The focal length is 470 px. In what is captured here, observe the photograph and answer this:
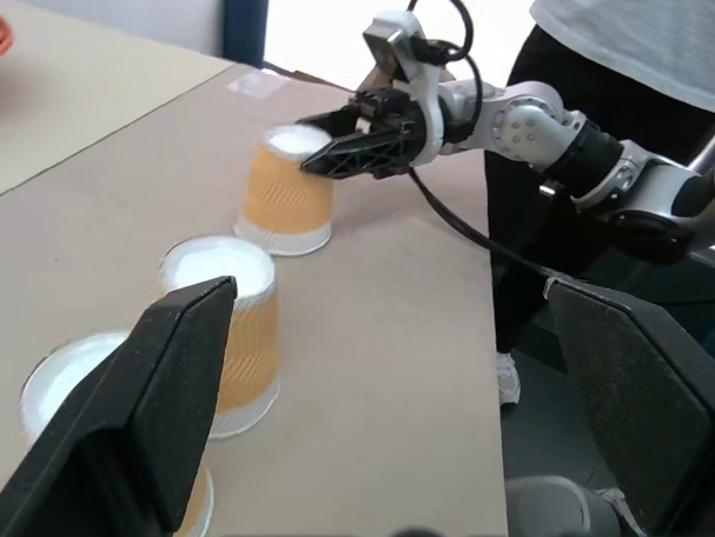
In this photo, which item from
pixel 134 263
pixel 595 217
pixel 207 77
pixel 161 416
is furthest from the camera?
pixel 207 77

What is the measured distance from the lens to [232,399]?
8.70 inches

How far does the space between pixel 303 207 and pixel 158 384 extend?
0.28 meters

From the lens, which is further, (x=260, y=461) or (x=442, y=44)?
(x=442, y=44)

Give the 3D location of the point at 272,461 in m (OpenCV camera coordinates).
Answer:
(-0.041, 0.094, 0.227)

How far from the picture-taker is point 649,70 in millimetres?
682

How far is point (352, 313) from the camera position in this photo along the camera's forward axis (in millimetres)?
322

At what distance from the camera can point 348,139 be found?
32.9cm

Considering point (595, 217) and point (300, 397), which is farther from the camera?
point (595, 217)

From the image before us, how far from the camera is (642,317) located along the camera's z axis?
0.251 feet

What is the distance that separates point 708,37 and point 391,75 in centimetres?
57.7

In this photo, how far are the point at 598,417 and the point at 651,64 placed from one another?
78.3cm

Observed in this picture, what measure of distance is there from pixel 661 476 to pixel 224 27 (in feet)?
4.67

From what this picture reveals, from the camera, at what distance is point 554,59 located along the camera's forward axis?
737 millimetres

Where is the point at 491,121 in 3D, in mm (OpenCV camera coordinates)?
(111, -122, 387)

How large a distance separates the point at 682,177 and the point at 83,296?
444 mm

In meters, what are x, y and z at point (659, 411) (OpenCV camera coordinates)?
(0.044, 0.021, 0.069)

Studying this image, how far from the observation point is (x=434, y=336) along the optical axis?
322 mm

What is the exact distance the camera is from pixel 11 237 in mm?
306

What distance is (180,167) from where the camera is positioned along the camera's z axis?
1.381ft

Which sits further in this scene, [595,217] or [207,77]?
[207,77]

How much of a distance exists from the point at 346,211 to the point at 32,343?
0.846ft

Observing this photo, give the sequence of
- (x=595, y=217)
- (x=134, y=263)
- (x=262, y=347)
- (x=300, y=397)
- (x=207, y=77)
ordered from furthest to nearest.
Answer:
(x=207, y=77)
(x=595, y=217)
(x=134, y=263)
(x=300, y=397)
(x=262, y=347)
